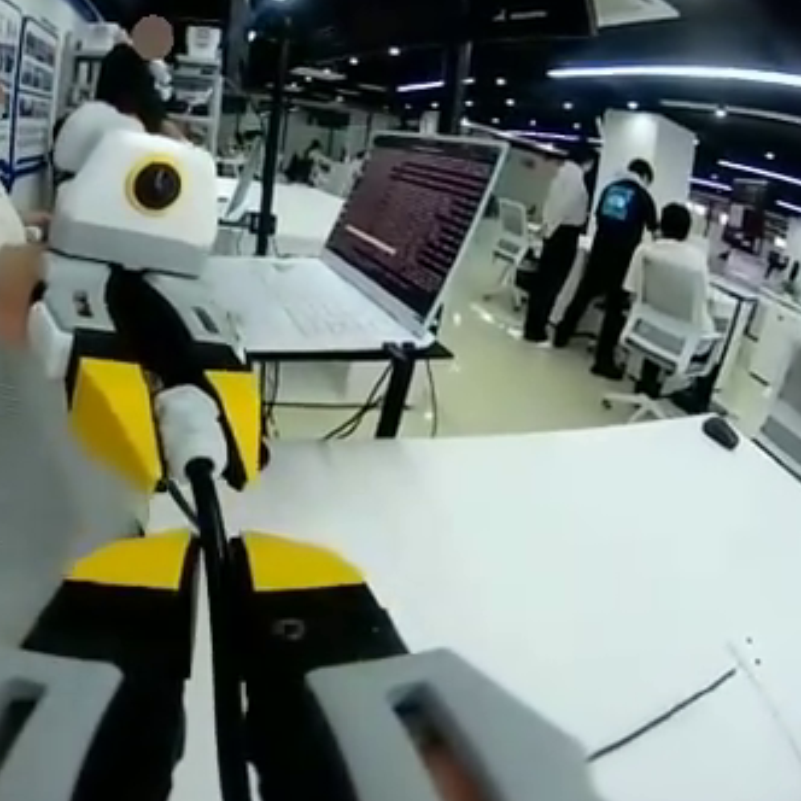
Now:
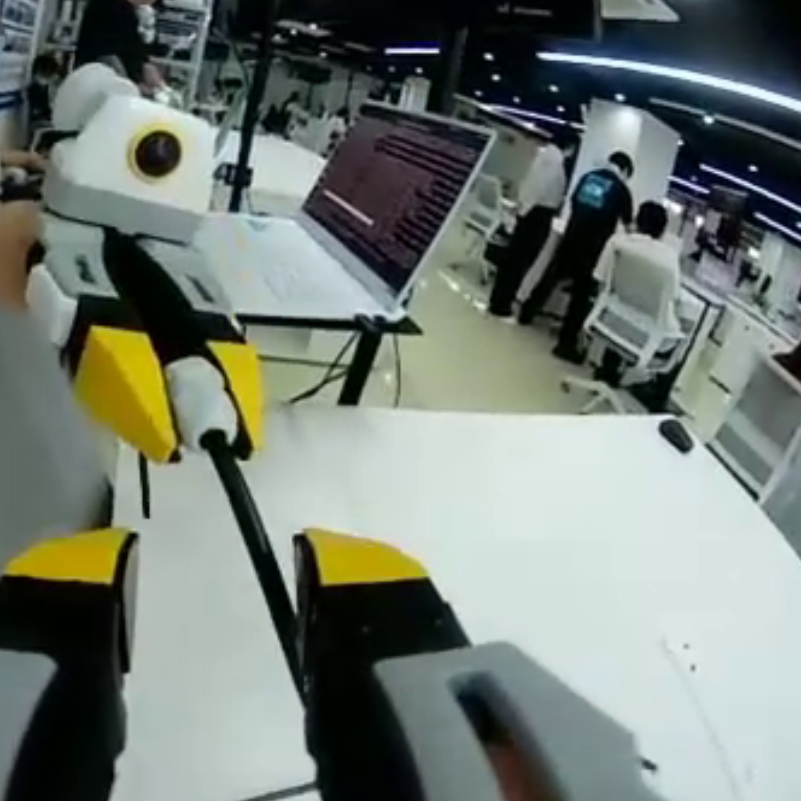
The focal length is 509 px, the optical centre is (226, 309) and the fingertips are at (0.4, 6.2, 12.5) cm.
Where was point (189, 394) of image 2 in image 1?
[176, 423]
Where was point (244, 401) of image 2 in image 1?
[240, 429]
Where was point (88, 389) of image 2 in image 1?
[81, 422]
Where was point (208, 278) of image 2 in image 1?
[214, 308]
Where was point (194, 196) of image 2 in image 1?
[197, 228]
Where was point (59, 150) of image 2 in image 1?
[60, 191]
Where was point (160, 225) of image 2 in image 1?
[165, 259]
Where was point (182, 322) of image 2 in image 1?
[180, 352]
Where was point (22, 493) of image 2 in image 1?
[46, 530]
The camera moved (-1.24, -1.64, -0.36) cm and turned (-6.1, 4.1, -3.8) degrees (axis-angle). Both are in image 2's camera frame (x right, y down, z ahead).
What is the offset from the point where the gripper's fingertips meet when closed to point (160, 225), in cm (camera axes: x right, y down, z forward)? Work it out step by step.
Match in image 1: (165, 259)
Lens distortion: small
With the camera's turn undone = (165, 259) rotated by (6.1, -4.1, 3.8) degrees = (132, 197)
Disparity in x = 132 − 160 = -28 px
Pixels from centre = 132 − 226 = -94 px
Depth = (focal length × move right − pixels from centre × move ahead) / disparity = (509 × (-1.24) − (-94) × (-0.36)) / (-28) = (-631.16 − 33.84) / (-28) = -665 / (-28) = 23.8 cm
Right of the camera = (x − centre x) × depth / focal length = (160 − 226) × 23.8 / 509 = -3.1 cm
Down from the camera = (y − centre y) × depth / focal length = (225 − 309) × 23.8 / 509 = -3.9 cm
From the fingertips = (right, down, depth) − fingertips = (-3.1, -3.9, 23.8) − (0.4, 6.2, 12.5) = (-3.5, -10.1, 11.3) cm
Between the fingers? no
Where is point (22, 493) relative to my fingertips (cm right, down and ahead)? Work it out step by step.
Match in image 1: (46, 530)
Lens distortion: too large to triangulate
Depth ≈ 32.7 cm
Right of the camera ≈ -14.5 cm
Down from the camera ≈ 13.2 cm
From the fingertips = (right, down, depth) − fingertips = (-14.5, 13.2, 32.7) − (0.4, 6.2, 12.5) = (-14.9, 7.0, 20.2) cm
Between the fingers? no
